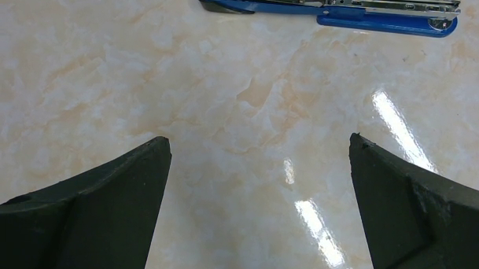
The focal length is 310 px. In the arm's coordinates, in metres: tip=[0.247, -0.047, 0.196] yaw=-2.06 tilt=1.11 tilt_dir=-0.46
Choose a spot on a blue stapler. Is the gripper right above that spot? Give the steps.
Blue stapler: at (430, 17)
Where the gripper would land: (269, 162)
Error right in the image ≈ 0.176 m
Error up in the image ≈ 0.150 m
Image right, in the arm's axes = (cos(yaw), sin(yaw)) = (cos(-2.06), sin(-2.06)) = (-0.470, -0.883)
Image up, in the arm's axes = (-sin(yaw), cos(yaw)) = (0.883, -0.470)
Move = error right × image right + error up × image up = 0.176 × (-0.470, -0.883) + 0.150 × (0.883, -0.470) = (0.050, -0.226) m
New position = tip + move = (0.247, -0.047) + (0.050, -0.226) = (0.297, -0.273) m
Length of the move = √(0.050² + (-0.226)²) = 0.231 m
Lined up (within 0.02 m)? 0.231 ≥ 0.02, so no
